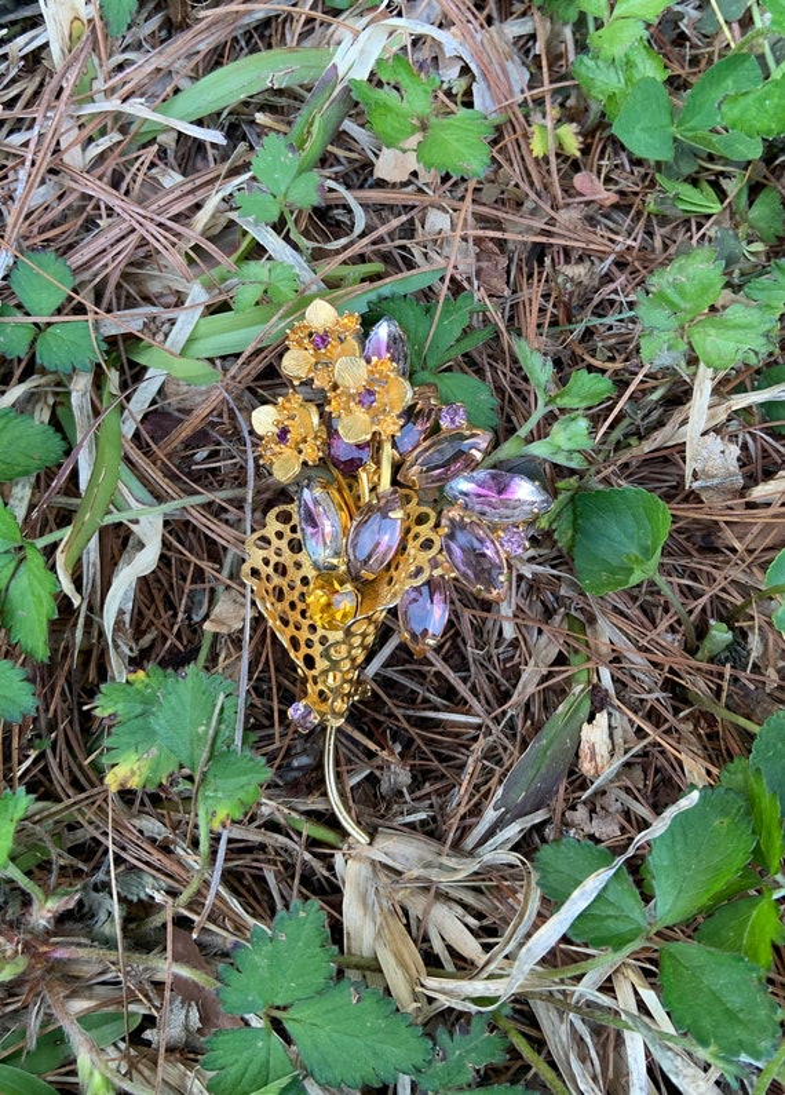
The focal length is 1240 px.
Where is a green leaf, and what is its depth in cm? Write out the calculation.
Position in the image: (698, 854)
Edge pixels: (657, 926), (737, 794)
Span in pixels = √((737 - 657)² + (926 - 794)²) = 154 px
Physical span ≈ 2.4 cm
Distance = focal length × physical span / span in pixels = 1240 × 2.4 / 154 = 19.3 cm
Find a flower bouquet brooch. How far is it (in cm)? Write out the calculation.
Position in the image: (371, 511)
Edge pixels: (354, 833), (383, 321)
Span in pixels = √((383 - 354)² + (833 - 321)²) = 513 px
Physical span ≈ 8.2 cm
Distance = focal length × physical span / span in pixels = 1240 × 8.2 / 513 = 19.8 cm
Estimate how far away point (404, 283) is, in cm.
21.6
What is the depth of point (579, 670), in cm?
21.4
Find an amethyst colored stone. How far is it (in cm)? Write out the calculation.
Position in the image: (499, 496)
Edge pixels: (445, 485), (551, 504)
Span in pixels = √((551 - 445)² + (504 - 485)²) = 108 px
Physical span ≈ 1.7 cm
Distance = focal length × physical span / span in pixels = 1240 × 1.7 / 108 = 19.5 cm
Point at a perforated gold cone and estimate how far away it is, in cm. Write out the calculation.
Position in the image: (296, 581)
Edge pixels: (305, 697), (404, 491)
Span in pixels = √((404 - 305)² + (697 - 491)²) = 229 px
Physical span ≈ 3.7 cm
Distance = focal length × physical span / span in pixels = 1240 × 3.7 / 229 = 20.0 cm
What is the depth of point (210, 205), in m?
0.220
